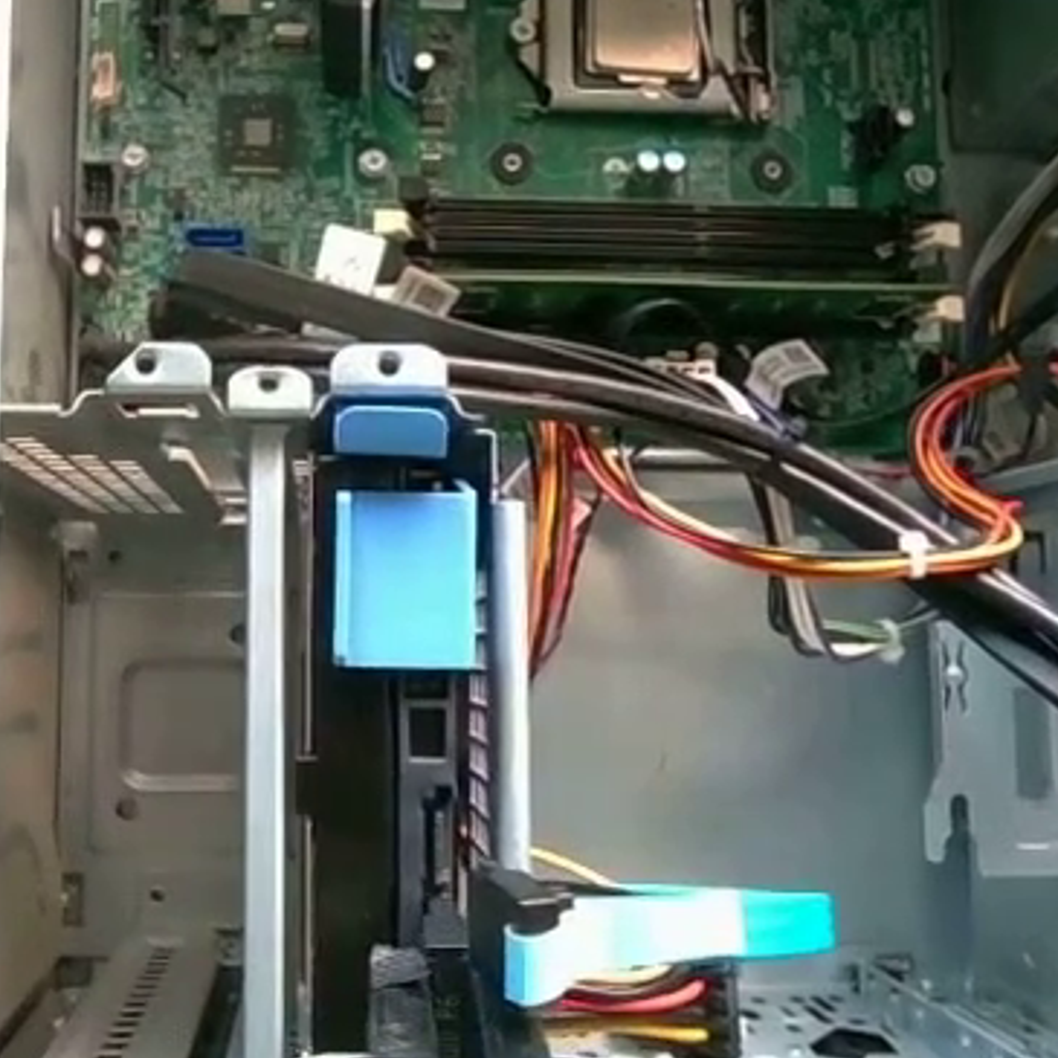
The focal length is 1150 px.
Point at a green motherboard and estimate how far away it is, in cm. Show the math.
Position in the image: (218, 143)
Edge pixels: (85, 88), (934, 88)
Apparent span = 934 - 85 = 849 px
Physical span ≈ 24.3 cm
Distance from the camera = focal length · physical span / apparent span = 1150 · 24.3 / 849 = 32.9 cm
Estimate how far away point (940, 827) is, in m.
0.268
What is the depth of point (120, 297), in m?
0.311
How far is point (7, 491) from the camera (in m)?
0.254
